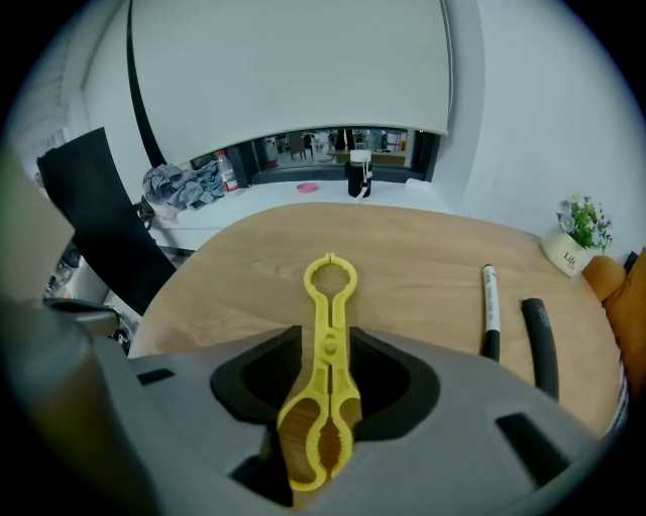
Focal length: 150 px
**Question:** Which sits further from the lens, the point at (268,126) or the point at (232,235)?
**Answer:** I think the point at (268,126).

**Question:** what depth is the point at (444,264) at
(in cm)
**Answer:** It's about 17.8 cm away.

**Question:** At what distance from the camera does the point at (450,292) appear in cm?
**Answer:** The depth is 14.6 cm.

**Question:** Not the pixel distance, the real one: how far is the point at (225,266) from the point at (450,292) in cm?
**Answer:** Roughly 30.6 cm in a straight line.

